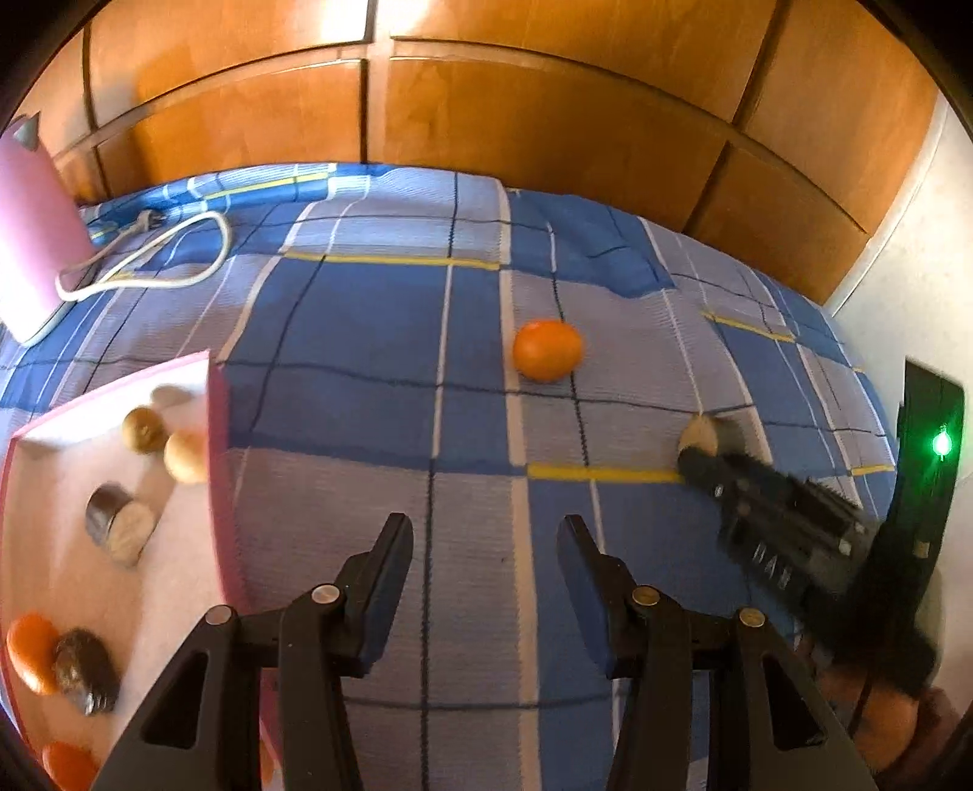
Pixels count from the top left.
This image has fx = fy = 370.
Measured point to point, the pale round fruit at pixel x=186, y=457 and the blue checked bedsheet at pixel x=365, y=317 are 5.2 in apart.
For the pale round fruit at pixel x=186, y=457 versus the loose orange at pixel x=548, y=350, closer to the camera is the pale round fruit.
The true width of the loose orange at pixel x=548, y=350 is 1.6 in.
The straight-line distance between the pink box at pixel x=218, y=463 and the loose orange at pixel x=548, y=350 is 6.6 in.
Comparing how far the blue checked bedsheet at pixel x=365, y=317 and the pink box at pixel x=218, y=463 are from the camera, the farther is the blue checked bedsheet.
